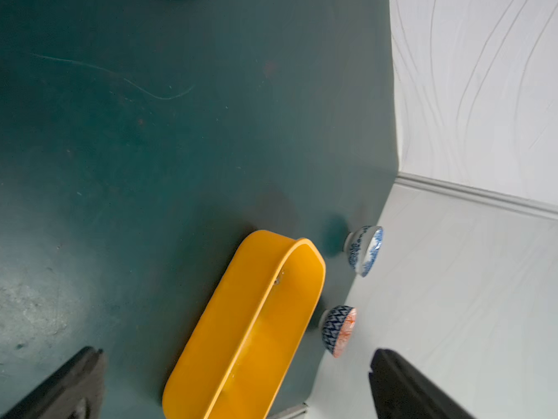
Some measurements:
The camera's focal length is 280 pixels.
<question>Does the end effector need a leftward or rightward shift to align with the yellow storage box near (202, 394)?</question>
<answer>left</answer>
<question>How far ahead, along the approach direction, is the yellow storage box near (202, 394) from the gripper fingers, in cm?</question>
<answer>9.3 cm</answer>
